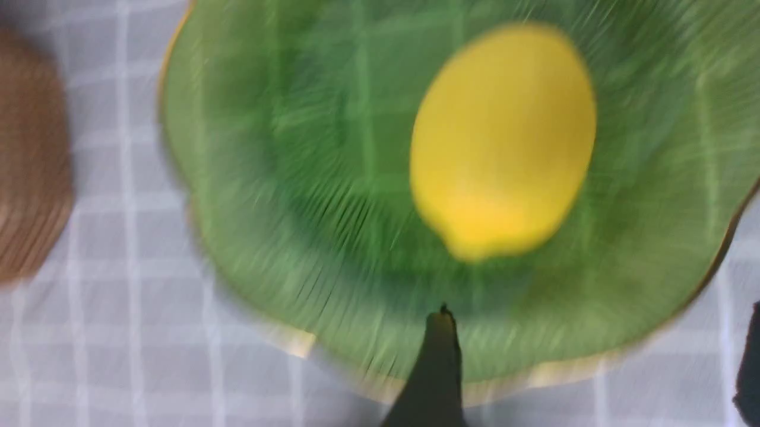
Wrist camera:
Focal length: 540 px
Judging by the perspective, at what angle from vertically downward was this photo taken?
20 degrees
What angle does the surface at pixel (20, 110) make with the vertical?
0 degrees
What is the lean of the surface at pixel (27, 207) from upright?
1 degree
